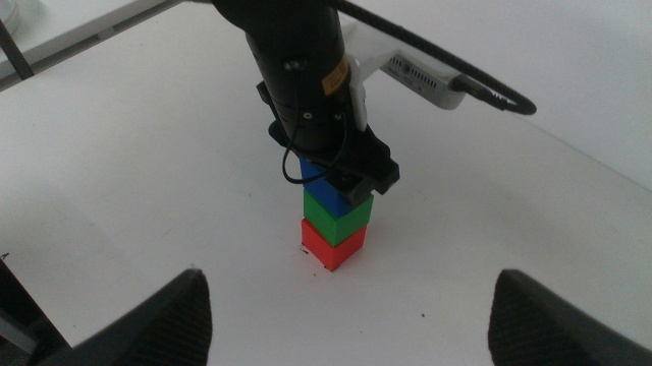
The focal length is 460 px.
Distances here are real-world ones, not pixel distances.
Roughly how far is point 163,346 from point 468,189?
0.541 m

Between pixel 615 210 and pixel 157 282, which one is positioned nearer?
pixel 157 282

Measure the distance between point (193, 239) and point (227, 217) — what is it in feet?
0.152

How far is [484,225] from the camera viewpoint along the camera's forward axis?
55.6 centimetres

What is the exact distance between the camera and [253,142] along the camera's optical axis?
60.8 cm

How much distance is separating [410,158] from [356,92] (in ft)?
1.103

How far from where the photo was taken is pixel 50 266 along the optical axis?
49.9cm

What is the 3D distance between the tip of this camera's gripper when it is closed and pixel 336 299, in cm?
38.2

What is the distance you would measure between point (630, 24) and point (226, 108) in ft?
1.607

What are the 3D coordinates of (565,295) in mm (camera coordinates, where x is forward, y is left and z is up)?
(510, -264, -125)

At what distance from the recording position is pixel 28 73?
67.1 cm

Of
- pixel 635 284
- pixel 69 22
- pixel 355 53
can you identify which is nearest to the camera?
pixel 355 53

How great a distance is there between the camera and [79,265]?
50.1cm

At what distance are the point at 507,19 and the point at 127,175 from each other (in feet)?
1.691

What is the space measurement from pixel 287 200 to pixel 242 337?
0.167 metres

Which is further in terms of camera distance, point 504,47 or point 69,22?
point 69,22

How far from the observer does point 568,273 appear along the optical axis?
0.526 metres

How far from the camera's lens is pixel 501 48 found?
2.035 feet

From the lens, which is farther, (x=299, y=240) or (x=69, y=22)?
(x=69, y=22)

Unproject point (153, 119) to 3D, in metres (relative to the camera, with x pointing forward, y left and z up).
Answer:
(0.626, 0.234, 0.085)

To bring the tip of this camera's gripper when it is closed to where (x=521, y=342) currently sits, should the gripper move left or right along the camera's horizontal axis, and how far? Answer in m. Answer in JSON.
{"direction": "right", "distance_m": 0.037}

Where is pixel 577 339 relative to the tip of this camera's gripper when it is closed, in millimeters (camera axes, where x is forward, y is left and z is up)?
(-35, -39, 3)

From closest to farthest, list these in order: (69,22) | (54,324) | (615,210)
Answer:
(54,324)
(615,210)
(69,22)

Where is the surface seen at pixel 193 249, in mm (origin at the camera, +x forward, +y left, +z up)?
(517, 149, -76)

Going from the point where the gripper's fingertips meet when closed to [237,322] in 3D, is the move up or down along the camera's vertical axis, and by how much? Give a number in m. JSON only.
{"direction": "down", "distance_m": 0.112}

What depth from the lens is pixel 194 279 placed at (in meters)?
0.106

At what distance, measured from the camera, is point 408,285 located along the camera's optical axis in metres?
0.504
